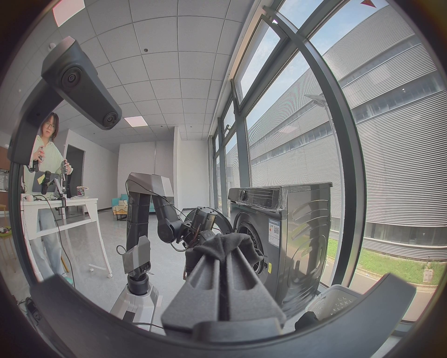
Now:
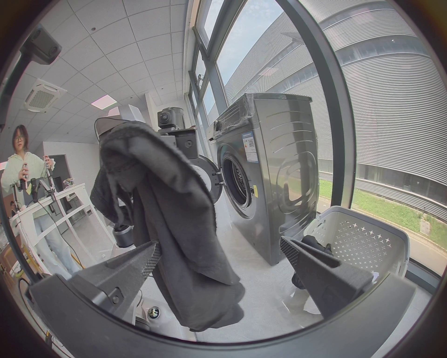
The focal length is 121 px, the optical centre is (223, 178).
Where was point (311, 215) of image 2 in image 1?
[314, 286]
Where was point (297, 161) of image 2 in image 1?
[310, 245]
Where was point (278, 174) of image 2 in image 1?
[293, 257]
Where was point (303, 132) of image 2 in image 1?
[319, 218]
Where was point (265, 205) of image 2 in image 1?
[276, 282]
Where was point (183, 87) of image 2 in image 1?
[210, 130]
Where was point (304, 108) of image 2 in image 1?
[323, 195]
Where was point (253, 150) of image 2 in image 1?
[276, 237]
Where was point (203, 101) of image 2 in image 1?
[225, 147]
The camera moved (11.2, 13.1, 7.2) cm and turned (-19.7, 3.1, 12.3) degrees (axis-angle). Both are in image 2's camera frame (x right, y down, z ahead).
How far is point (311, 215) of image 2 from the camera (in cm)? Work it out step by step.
In image 1: (314, 286)
Lens distortion: too large to triangulate
Depth by eye: about 63.8 cm
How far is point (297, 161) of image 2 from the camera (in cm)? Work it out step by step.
In image 1: (310, 245)
Lens distortion: too large to triangulate
Depth by eye: about 49.2 cm
